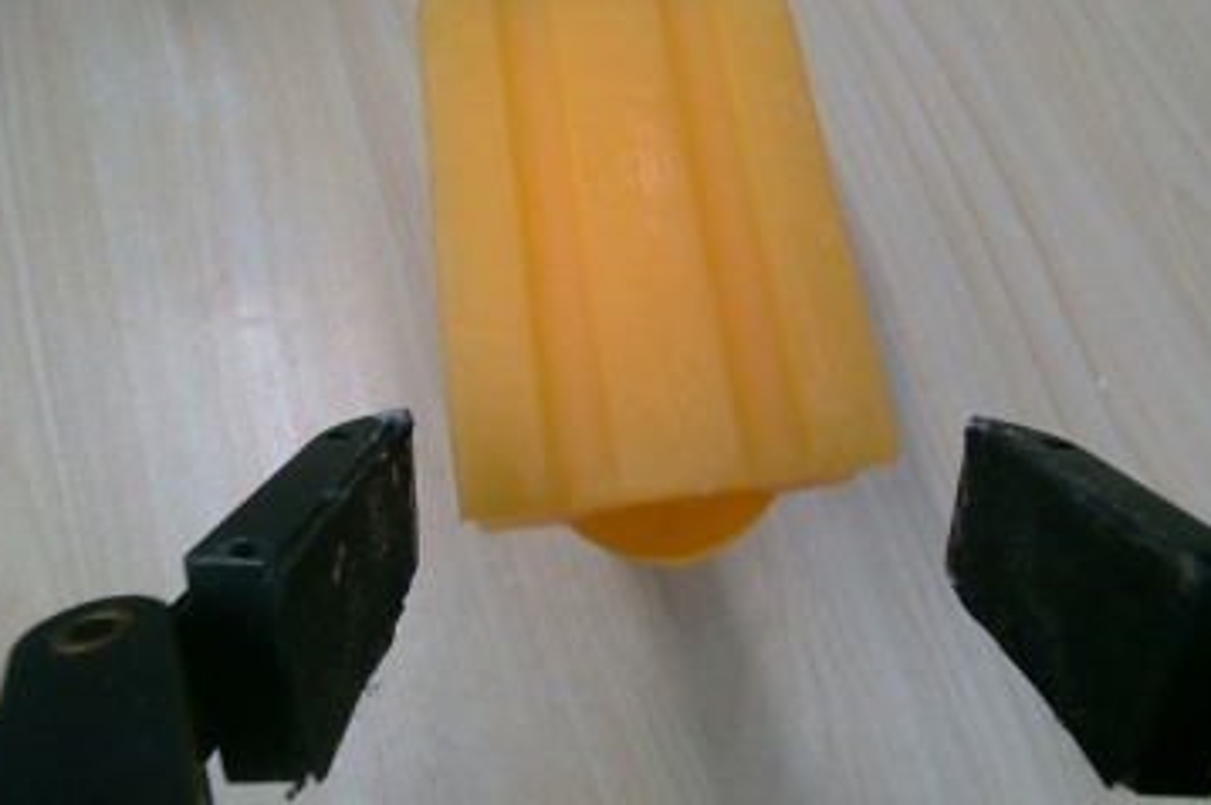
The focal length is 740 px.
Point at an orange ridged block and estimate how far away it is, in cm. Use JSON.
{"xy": [664, 373], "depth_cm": 12.2}
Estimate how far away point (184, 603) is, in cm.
6.5
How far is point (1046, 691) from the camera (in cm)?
7.9
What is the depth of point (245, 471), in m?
0.201
